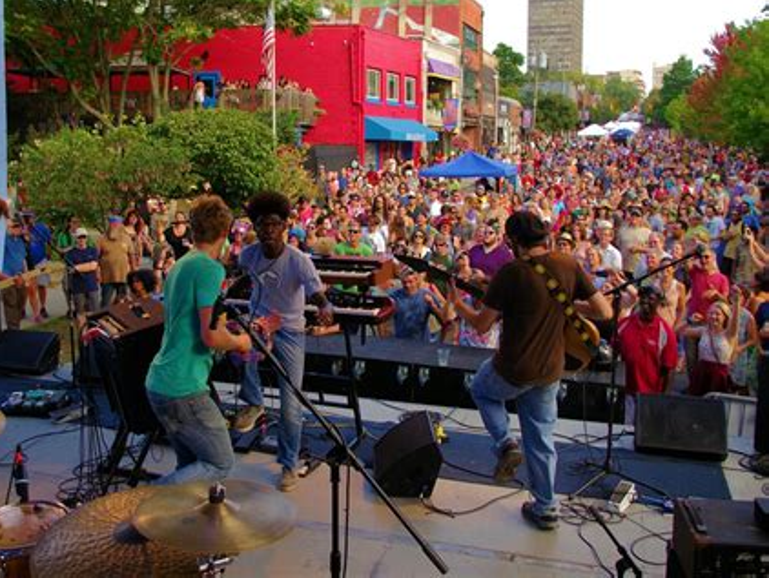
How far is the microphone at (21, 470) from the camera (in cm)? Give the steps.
Edge pixels: (17, 444), (24, 503)
Actual size across the view ≈ 30.1 cm
Size in pixels = √((24 − 17)² + (503 − 444)²) = 59 px
Focal length ≈ 830 px
Depth = focal length × actual size ÷ size in pixels = 830 × 30.1 ÷ 59 = 423.4 cm
